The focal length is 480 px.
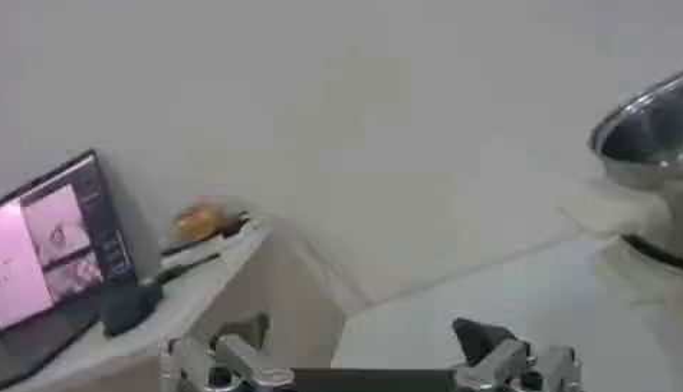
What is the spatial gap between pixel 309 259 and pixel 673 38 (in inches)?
24.17

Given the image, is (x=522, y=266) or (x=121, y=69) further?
(x=121, y=69)

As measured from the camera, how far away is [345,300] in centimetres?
84.0

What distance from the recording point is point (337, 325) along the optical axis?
853 millimetres

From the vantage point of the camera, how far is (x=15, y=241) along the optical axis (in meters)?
0.89

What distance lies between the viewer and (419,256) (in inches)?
30.90

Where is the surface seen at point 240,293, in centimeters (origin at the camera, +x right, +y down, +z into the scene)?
(-18.6, 18.1, 87.4)

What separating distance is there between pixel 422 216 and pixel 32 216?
715 mm

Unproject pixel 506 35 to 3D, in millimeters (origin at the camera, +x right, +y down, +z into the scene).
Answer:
(227, -221, 656)

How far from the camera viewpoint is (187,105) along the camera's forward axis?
78.8 cm

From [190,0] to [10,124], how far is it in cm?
43.1

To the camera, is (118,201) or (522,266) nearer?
(522,266)

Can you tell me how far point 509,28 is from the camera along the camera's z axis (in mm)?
652

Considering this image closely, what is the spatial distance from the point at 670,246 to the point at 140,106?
770 millimetres

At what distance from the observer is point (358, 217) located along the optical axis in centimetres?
78.6

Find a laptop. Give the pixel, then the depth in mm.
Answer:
(42, 250), 870 mm

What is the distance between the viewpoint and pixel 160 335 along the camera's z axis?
20.20 inches
